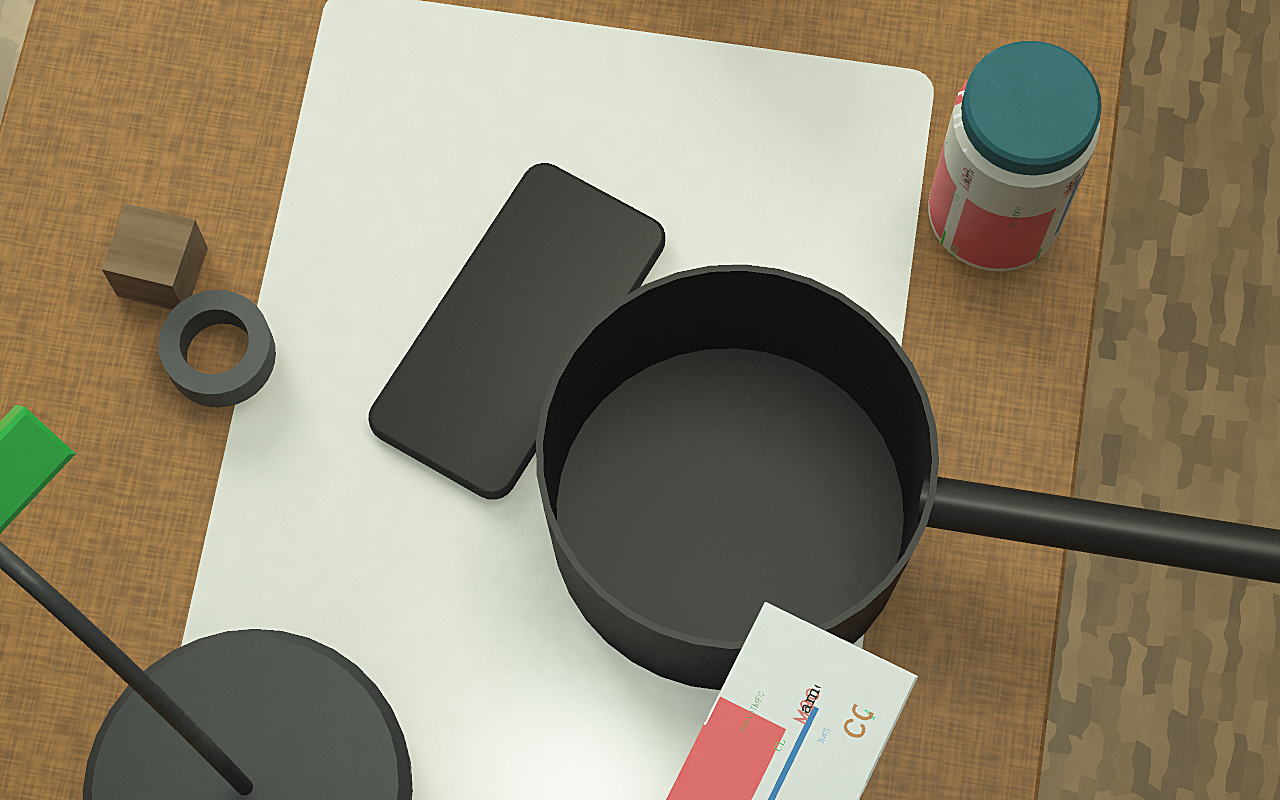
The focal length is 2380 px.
Quick one: depth of the cube at [154, 257]?
Answer:
1100 millimetres.
I'd like the distance from the camera to the point at [492, 419].
Answer:
1100 millimetres.
Check whether the distance from the camera to the point at [151, 670] exceeds 700 millimetres.
Answer:
Yes.
Work out how far the pot at [780, 473] is from the camera's viewpoint.
Answer:
1096 millimetres.
